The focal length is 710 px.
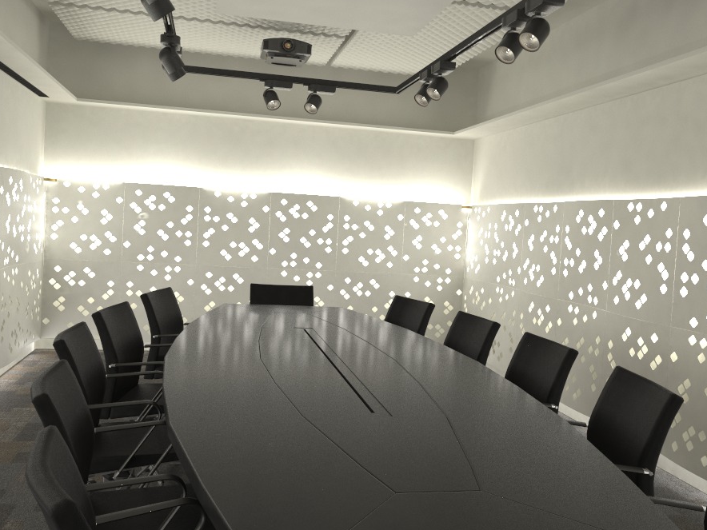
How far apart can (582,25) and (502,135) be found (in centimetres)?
136

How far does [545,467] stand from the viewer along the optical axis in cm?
161

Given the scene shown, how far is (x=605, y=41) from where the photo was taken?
4386 mm

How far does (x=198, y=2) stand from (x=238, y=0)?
4.48 feet

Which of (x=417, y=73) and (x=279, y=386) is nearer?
(x=279, y=386)

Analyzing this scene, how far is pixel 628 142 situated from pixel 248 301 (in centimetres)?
336

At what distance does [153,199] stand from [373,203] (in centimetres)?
188

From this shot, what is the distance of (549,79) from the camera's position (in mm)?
5101

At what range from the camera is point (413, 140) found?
253 inches

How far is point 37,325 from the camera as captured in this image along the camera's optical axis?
5.68 metres

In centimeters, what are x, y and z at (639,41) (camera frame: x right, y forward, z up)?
(164, 402, 129)

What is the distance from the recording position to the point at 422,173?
254 inches

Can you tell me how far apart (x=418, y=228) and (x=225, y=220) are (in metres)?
1.69

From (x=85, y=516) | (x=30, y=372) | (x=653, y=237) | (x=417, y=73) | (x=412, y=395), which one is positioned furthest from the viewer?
(x=30, y=372)

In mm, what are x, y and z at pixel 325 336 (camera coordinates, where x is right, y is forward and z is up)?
(-130, 3278, -328)

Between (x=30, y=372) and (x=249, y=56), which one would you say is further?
(x=249, y=56)

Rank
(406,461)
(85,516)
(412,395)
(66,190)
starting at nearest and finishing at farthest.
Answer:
(85,516), (406,461), (412,395), (66,190)

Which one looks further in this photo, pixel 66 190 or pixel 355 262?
pixel 355 262

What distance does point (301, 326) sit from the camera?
3.53 meters

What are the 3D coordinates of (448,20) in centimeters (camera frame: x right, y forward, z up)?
(60, 442, 154)

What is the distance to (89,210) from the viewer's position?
5.79 meters

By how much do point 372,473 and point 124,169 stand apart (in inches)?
197

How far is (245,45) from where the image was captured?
542cm
